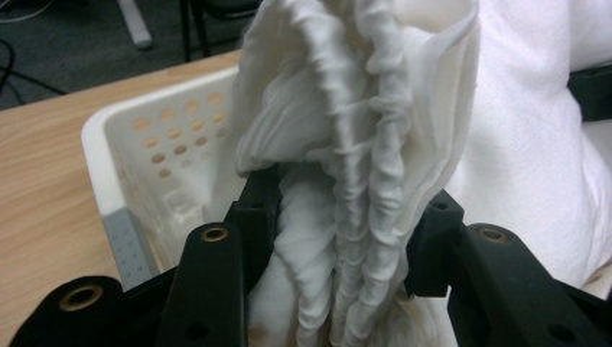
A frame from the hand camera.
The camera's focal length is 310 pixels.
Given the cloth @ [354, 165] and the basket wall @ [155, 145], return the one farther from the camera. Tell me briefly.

The farther one is the basket wall.

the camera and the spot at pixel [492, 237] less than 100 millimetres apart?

yep

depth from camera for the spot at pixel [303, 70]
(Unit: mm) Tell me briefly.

Somewhere near 79 millimetres.

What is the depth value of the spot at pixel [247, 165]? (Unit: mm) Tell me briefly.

94 millimetres, roughly.

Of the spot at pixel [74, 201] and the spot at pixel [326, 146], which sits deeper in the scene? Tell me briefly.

It would be the spot at pixel [74, 201].

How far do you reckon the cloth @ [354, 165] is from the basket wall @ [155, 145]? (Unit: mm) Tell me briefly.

Estimated: 164 millimetres.

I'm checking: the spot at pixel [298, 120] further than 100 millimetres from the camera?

nope

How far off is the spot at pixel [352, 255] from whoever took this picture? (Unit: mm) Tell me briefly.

The spot at pixel [352, 255] sits about 75 millimetres away.

